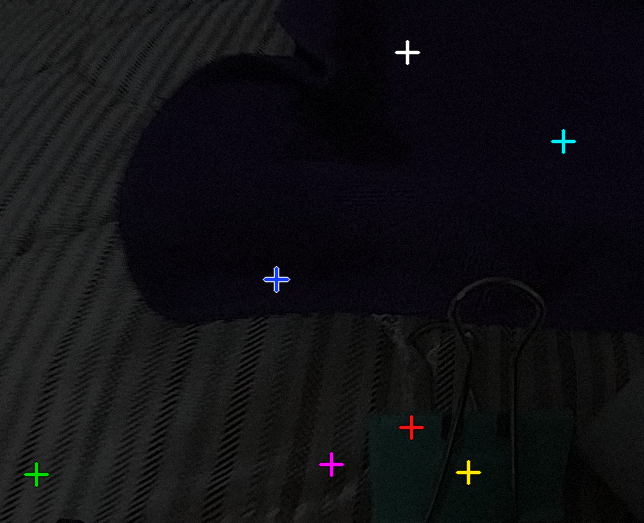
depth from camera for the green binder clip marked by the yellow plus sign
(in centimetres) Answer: The camera is 11.2 cm from the green binder clip marked by the yellow plus sign.
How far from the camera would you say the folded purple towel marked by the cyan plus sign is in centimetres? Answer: The depth is 19.7 cm.
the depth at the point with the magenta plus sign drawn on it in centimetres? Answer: The depth is 12.5 cm.
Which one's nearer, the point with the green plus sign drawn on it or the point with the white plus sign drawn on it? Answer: It's the point with the green plus sign drawn on it.
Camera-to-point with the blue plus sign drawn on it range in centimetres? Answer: That's 13.2 cm.
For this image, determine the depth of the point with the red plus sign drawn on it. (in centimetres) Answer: Roughly 11.3 cm.
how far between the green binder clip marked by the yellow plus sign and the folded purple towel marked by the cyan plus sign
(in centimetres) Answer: Straight line: 13.2 cm.
